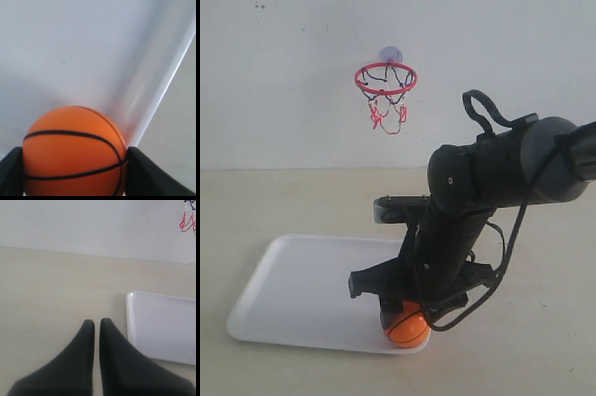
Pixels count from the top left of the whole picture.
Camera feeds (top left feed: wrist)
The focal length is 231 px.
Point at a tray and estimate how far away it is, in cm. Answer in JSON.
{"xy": [43, 56], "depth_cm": 15.2}
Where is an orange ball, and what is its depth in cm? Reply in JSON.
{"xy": [73, 164], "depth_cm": 9.8}
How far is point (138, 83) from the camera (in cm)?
14.1
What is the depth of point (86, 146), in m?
0.10
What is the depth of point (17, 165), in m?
0.10
